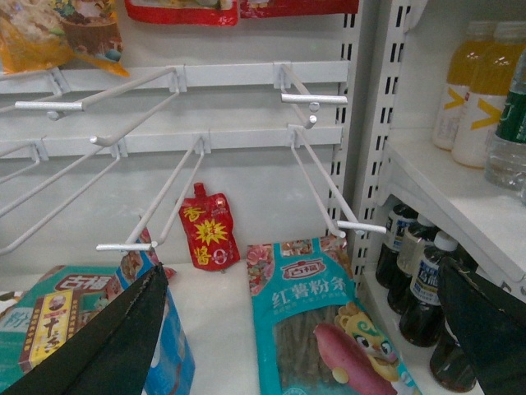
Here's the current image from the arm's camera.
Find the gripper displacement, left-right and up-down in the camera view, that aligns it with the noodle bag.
right: 7.0 centimeters, down: 32.1 centimeters
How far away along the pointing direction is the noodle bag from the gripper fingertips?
23.9 centimeters
